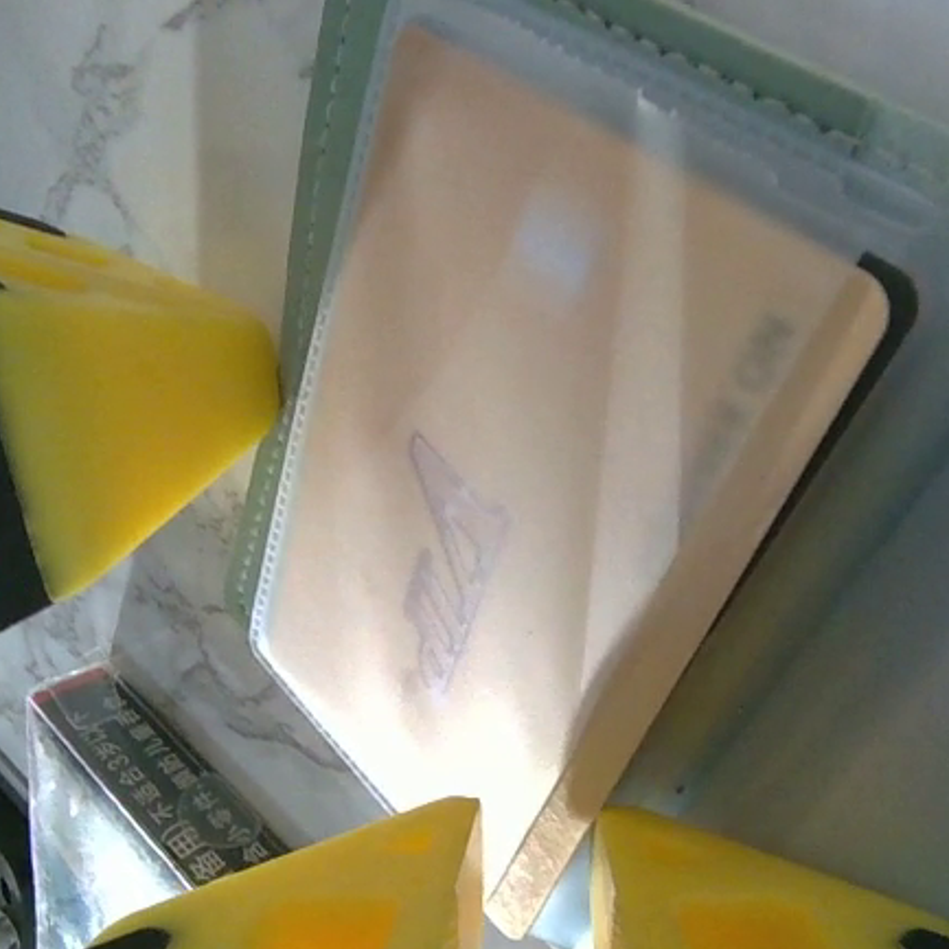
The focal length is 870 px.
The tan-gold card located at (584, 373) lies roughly 5cm from the fingertips.
